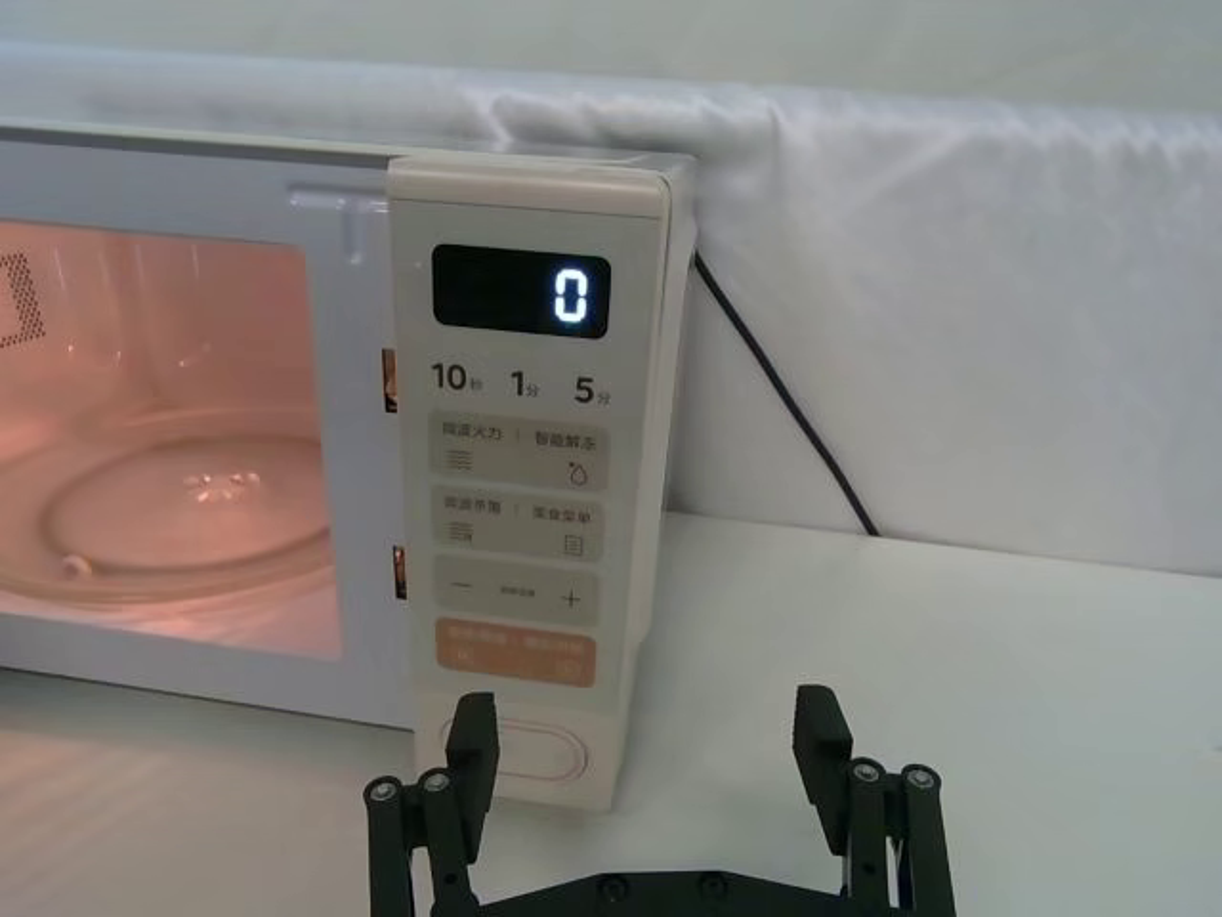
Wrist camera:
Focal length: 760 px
1. Distance of the control panel from the lens? Round it.
25cm
2. How long is the dark display from one end to the other? Round it.
5cm
